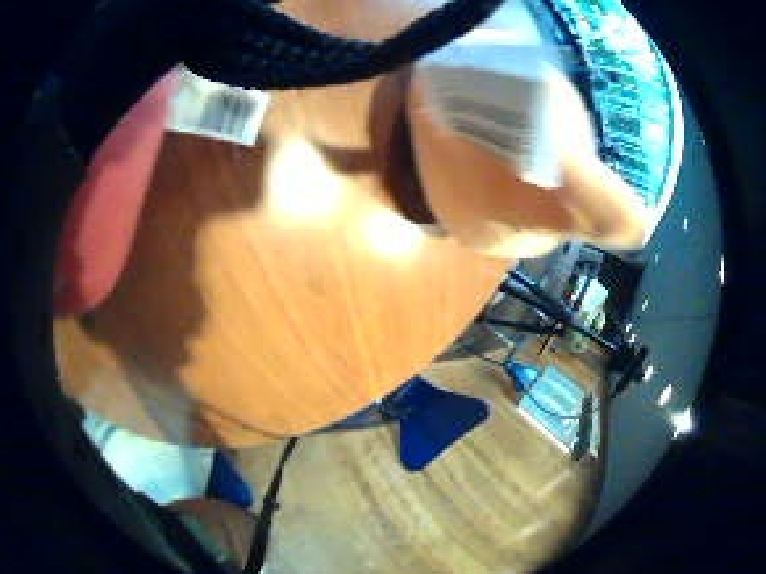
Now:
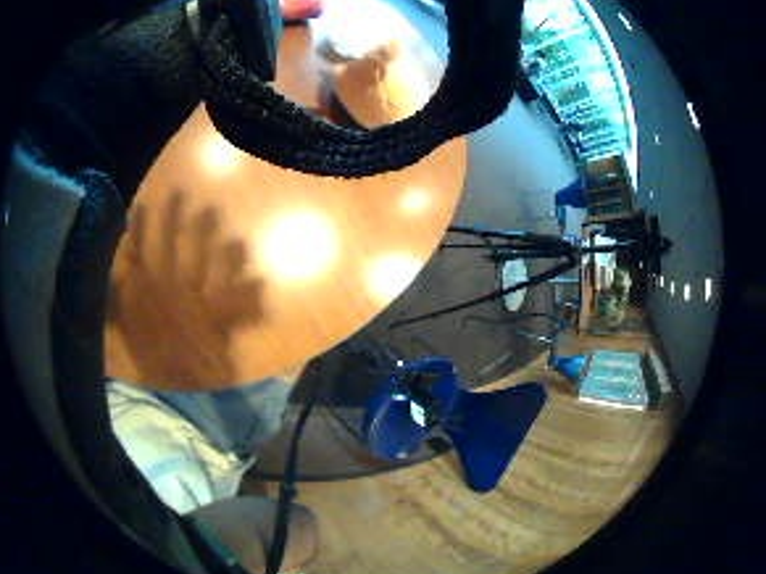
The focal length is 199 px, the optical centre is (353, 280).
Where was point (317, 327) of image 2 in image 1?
[316, 422]
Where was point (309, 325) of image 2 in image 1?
[309, 422]
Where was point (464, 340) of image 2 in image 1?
hidden
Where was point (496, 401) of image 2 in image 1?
[445, 400]
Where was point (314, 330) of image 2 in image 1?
[314, 423]
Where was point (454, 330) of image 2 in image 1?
hidden
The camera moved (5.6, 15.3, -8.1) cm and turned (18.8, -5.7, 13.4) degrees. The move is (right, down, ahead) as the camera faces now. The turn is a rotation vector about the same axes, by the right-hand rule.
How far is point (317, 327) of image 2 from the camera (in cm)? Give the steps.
Match in image 1: (316, 422)
Lens distortion: too large to triangulate
Depth ≈ 20.2 cm
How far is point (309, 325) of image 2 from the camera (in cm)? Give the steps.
Match in image 1: (309, 422)
Lens distortion: too large to triangulate
Depth ≈ 19.9 cm
